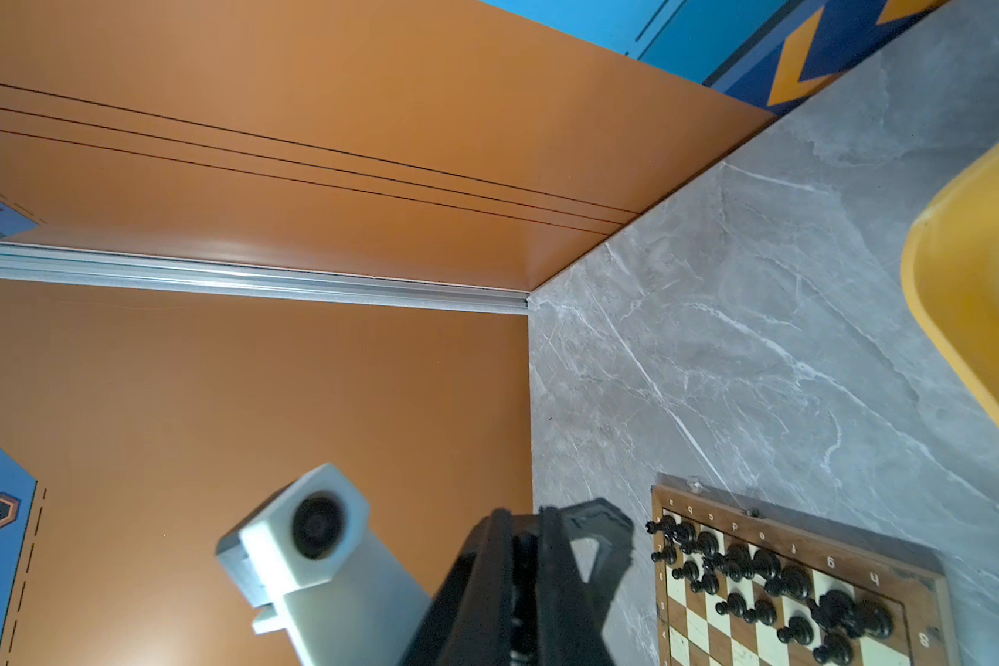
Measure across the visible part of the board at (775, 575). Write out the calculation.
True span: about 24.3 cm
Opposite edges: (656, 575), (943, 575)
Span in pixels = 943 - 656 = 287 px
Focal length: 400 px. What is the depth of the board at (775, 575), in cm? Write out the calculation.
Depth = focal length * true span / span in pixels = 400 * 24.3 / 287 = 33.9 cm
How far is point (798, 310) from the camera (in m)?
0.318
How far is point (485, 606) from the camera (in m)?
0.065
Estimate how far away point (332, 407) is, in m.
0.728
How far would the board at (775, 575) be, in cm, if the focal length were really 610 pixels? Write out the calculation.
Depth = focal length * true span / span in pixels = 610 * 24.3 / 287 = 51.6 cm
